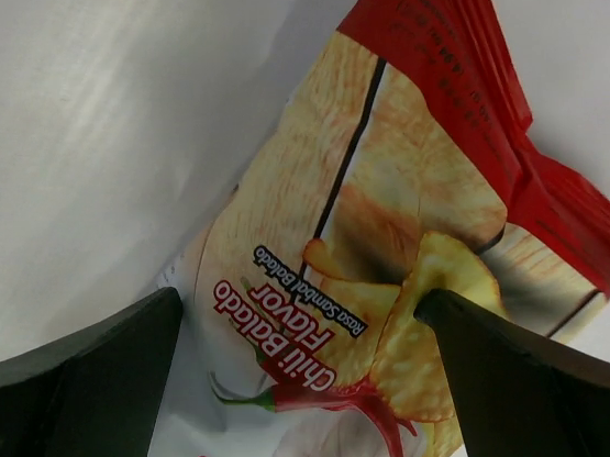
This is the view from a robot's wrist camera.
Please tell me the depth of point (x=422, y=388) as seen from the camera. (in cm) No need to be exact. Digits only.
13
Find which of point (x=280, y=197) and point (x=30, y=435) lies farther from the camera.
point (x=280, y=197)
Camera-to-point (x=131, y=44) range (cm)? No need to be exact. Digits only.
14
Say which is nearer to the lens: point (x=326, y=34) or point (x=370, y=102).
point (x=370, y=102)
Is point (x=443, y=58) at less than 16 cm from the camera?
Yes.
